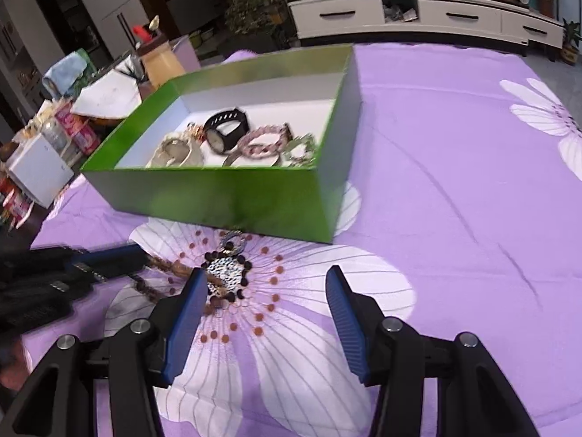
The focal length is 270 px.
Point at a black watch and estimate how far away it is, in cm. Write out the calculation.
Pixel: (221, 142)
Edges: (207, 140), (247, 121)
Size in the image = √((247 − 207)² + (140 − 121)²) = 44 px
Actual size ≈ 5.1 cm
Distance from the camera = focal length × actual size ÷ size in the image = 270 × 5.1 ÷ 44 = 31.3 cm
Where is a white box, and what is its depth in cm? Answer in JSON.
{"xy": [36, 168], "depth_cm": 38.5}
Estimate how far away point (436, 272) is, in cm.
15.1
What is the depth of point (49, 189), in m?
0.42
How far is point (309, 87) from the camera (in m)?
0.31
